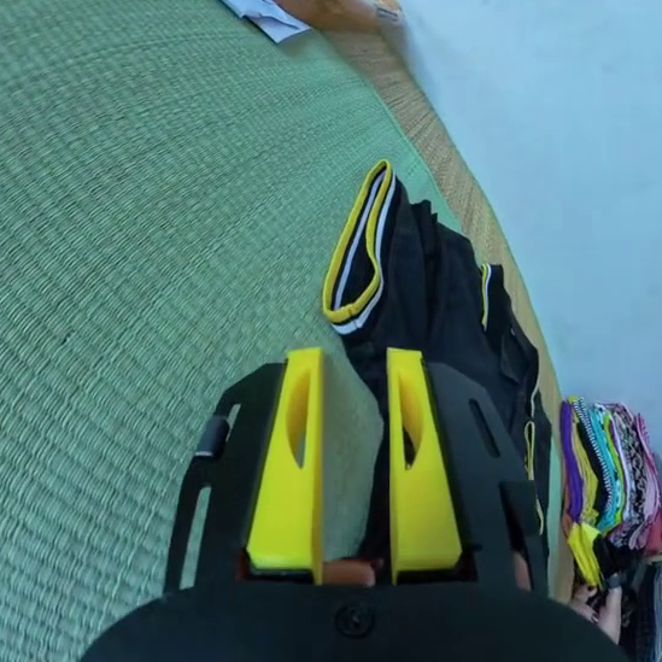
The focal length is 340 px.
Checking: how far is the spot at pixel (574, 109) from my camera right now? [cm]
Around 44.3 centimeters.

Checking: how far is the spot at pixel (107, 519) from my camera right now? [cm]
Around 9.8 centimeters.

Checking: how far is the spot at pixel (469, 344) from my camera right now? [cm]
Around 35.1 centimeters.

